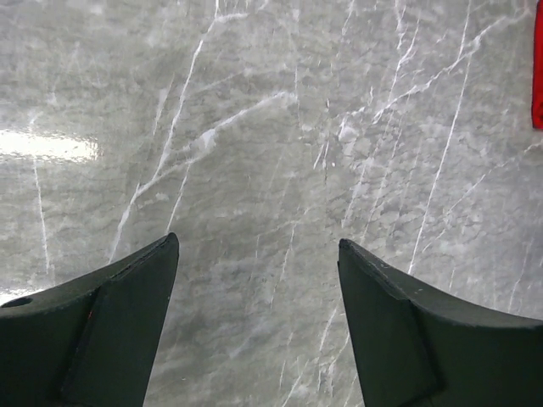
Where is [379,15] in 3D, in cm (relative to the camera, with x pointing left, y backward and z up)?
(-11.2, -33.5, 19.4)

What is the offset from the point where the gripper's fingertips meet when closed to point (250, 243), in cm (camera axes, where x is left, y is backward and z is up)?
(1.0, -12.2, -1.3)

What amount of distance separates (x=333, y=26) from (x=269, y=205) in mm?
180

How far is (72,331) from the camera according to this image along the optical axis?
7.2 cm

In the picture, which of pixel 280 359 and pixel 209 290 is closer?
pixel 209 290

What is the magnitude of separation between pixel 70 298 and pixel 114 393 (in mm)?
33

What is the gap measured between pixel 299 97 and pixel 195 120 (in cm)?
9.7

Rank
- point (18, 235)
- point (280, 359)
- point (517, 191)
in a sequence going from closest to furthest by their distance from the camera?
point (18, 235), point (280, 359), point (517, 191)

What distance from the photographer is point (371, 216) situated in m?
0.33

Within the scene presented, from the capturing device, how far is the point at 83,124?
0.703 feet

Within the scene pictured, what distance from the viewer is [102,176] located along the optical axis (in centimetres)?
22.0

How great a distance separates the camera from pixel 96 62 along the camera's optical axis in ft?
0.71

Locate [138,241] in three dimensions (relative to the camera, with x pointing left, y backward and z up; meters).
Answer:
(0.092, -0.231, -0.025)

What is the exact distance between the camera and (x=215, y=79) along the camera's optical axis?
25.5cm

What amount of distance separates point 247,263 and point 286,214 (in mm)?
53

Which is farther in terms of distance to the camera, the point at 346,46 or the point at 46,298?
the point at 346,46

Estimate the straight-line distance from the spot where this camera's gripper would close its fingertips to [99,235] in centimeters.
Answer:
12.8

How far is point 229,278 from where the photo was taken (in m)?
0.26

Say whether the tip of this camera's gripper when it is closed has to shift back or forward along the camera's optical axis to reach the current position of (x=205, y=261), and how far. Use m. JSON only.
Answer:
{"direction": "forward", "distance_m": 0.104}

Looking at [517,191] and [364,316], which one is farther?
[517,191]

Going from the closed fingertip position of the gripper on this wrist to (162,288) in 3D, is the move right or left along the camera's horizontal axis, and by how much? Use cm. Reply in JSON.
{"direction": "left", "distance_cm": 3.7}

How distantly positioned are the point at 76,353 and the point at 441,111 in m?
0.42

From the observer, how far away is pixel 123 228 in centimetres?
22.6

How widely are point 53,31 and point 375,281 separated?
9.40 inches

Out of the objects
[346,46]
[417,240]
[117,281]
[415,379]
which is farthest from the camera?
[417,240]

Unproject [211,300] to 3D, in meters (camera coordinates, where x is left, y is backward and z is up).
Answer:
(0.045, -0.256, -0.073)

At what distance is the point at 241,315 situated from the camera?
26.8 centimetres
